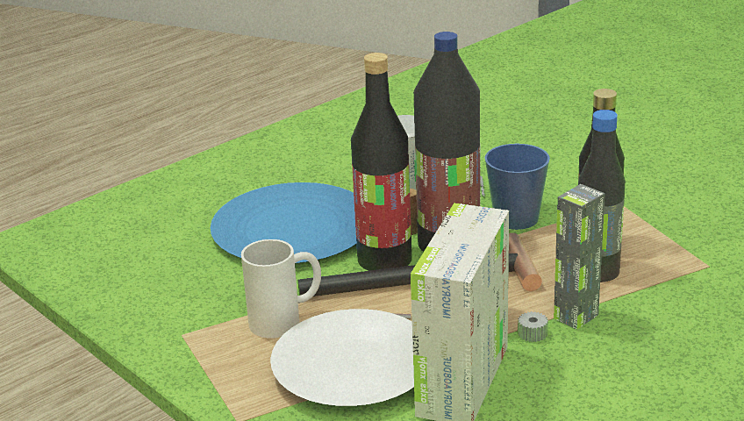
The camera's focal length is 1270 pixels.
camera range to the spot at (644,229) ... 1.80 meters
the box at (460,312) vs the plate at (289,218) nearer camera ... the box
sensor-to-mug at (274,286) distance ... 1.57 meters
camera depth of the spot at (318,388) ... 1.50 meters
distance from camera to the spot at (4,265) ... 1.79 meters
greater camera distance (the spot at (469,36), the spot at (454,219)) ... the spot at (469,36)
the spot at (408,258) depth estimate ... 1.74 meters
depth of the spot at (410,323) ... 1.58 meters
